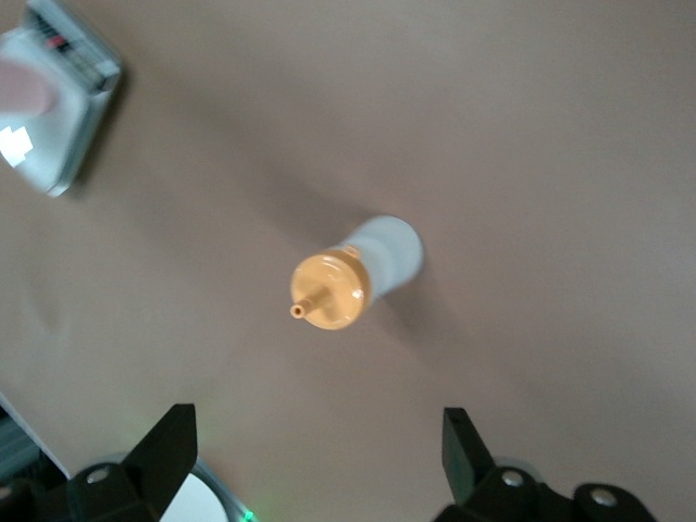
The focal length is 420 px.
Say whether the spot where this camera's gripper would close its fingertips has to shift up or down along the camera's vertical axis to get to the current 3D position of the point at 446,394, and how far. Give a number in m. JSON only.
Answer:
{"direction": "down", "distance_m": 0.076}

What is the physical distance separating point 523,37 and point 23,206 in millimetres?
680

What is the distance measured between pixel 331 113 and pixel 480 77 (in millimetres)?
143

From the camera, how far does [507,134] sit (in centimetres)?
36.4

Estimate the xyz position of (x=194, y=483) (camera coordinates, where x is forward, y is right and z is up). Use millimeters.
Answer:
(579, -217, -307)

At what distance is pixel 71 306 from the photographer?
616mm

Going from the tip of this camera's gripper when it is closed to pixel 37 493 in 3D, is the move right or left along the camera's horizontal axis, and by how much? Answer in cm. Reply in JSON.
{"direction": "left", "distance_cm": 7.4}

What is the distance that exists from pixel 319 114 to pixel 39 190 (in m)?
0.443

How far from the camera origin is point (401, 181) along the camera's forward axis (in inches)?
15.96

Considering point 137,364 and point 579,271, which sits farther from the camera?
point 137,364

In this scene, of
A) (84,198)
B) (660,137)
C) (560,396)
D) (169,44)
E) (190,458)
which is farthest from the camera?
(84,198)

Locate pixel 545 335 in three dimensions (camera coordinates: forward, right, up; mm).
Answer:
(388, 180, -67)

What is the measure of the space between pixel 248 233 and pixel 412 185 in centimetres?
19.6

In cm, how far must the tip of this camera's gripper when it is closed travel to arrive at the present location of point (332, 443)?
37.0

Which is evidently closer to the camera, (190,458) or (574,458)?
(190,458)

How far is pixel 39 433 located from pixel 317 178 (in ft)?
2.253

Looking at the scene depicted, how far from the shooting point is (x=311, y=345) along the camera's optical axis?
481 millimetres

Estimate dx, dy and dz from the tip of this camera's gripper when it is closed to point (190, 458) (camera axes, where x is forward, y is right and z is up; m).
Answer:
(-0.017, -0.045, -0.009)

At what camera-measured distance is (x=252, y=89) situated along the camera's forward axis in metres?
0.441

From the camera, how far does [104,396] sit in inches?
24.93

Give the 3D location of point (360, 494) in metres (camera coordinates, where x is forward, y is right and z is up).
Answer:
(0.501, 0.012, -0.278)

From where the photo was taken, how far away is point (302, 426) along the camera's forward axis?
510mm

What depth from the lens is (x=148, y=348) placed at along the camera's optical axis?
22.72 inches

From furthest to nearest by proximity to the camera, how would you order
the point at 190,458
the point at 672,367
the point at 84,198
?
the point at 84,198 → the point at 672,367 → the point at 190,458

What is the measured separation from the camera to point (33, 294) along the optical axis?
25.24 inches

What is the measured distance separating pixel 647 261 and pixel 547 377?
5.30 inches

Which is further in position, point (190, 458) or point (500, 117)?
point (500, 117)
